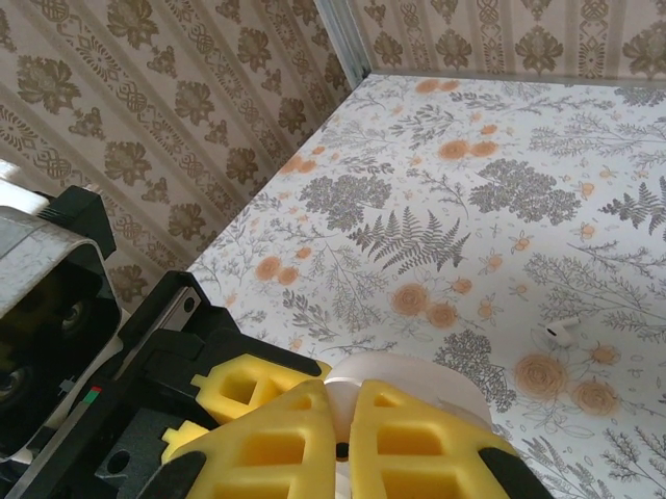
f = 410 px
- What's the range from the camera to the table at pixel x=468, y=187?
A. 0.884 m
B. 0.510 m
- B. 0.510 m
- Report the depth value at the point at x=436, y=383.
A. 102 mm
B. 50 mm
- A. 102 mm
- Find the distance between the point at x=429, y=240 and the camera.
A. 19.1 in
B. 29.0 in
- A. 19.1 in
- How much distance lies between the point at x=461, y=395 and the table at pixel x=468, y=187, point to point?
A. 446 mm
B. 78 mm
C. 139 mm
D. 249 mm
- A. 446 mm
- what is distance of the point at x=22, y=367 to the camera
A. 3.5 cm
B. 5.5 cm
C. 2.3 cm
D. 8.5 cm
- D. 8.5 cm
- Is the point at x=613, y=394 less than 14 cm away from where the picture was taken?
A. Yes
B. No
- B. No
